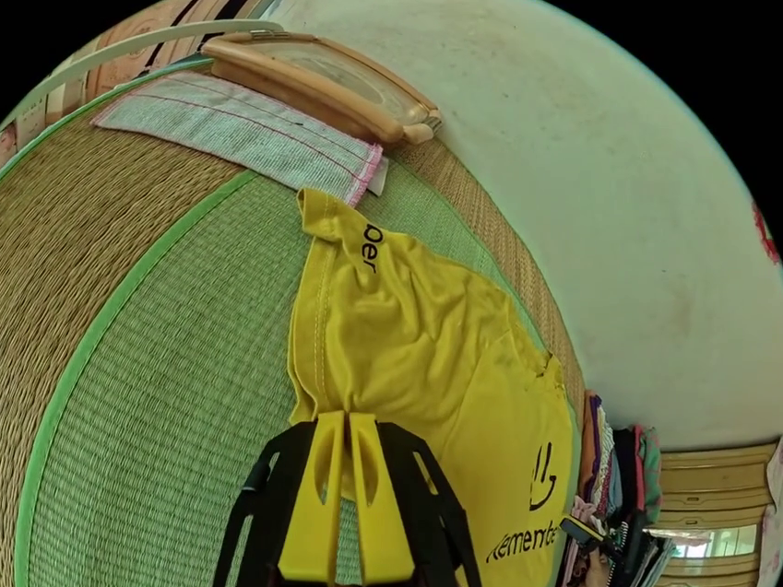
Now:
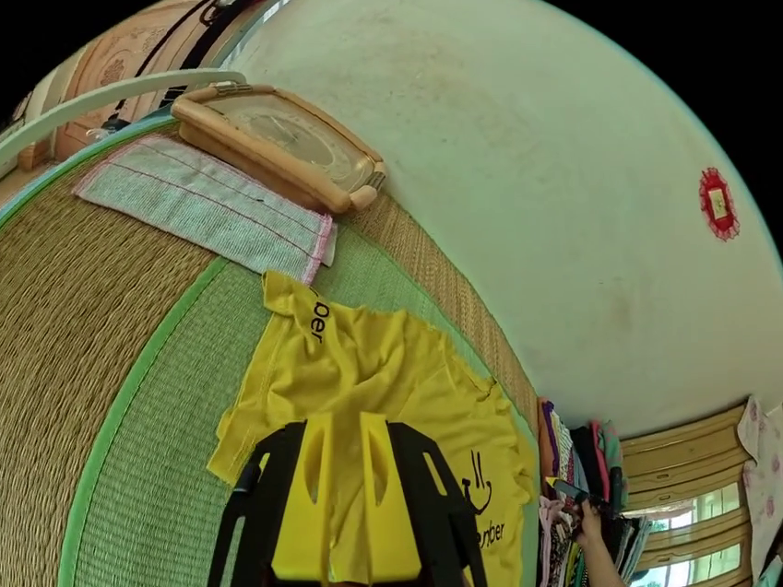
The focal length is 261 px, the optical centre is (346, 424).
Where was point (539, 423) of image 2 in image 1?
[585, 417]
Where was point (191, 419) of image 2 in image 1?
[188, 339]
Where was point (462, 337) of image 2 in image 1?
[521, 305]
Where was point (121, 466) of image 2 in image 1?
[94, 391]
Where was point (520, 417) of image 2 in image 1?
[569, 406]
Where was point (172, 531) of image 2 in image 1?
[147, 478]
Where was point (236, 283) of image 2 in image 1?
[265, 196]
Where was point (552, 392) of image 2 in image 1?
[602, 385]
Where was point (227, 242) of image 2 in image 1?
[257, 155]
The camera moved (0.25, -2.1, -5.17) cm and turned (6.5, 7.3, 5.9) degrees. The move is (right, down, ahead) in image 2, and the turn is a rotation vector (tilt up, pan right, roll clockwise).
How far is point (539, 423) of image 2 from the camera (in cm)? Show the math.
Same point in image 1: (585, 417)
Lens distortion: too large to triangulate
Depth ≈ 84.9 cm
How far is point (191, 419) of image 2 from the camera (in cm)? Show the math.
Same point in image 1: (188, 339)
Lens distortion: too large to triangulate
Depth ≈ 17.3 cm
